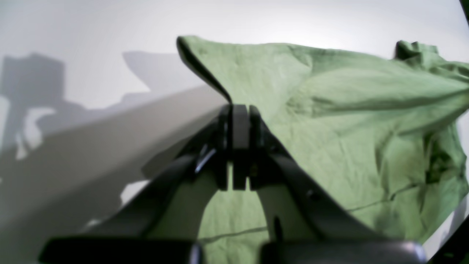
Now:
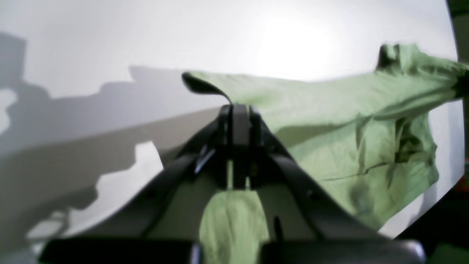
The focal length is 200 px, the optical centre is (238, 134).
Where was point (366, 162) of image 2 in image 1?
[391, 186]
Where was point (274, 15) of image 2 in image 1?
[272, 38]
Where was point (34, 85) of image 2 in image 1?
[25, 142]
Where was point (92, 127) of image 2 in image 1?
[83, 178]
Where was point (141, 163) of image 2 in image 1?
hidden
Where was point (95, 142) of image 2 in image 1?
[86, 192]
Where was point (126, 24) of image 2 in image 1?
[116, 69]
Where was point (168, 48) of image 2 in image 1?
[159, 87]
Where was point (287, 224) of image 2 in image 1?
on the gripper
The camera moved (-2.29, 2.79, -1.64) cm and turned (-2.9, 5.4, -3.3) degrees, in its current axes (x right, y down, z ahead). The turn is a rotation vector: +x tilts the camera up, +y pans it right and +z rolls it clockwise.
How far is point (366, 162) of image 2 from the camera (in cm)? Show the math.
Match in image 1: (391, 186)
Lens distortion: small
Without the rotation = (391, 186) rotated by (2.9, -5.4, 3.3) degrees = (359, 180)
Disparity in y = 180 - 162 = 18 px
Pixels from centre = 180 - 134 = 46 px
Depth = (focal length · move down - pixels from centre · move ahead) / disparity = (200 · 2.79 - 46 · (-1.64)) / 18 = (558 - (-75.44)) / 18 = 633.44 / 18 = 35.2 cm
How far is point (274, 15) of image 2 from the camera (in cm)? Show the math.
Match in image 1: (272, 38)
Lens distortion: small
Without the rotation = (272, 38) rotated by (2.9, -5.4, 3.3) degrees = (259, 28)
Disparity in x = 259 - 274 = -15 px
Pixels from centre = 259 - 238 = 21 px
Depth = (focal length · move right - pixels from centre · move ahead) / disparity = (200 · (-2.29) - 21 · (-1.64)) / (-15) = (-458 - (-34.44)) / (-15) = -423.56 / (-15) = 28.2 cm
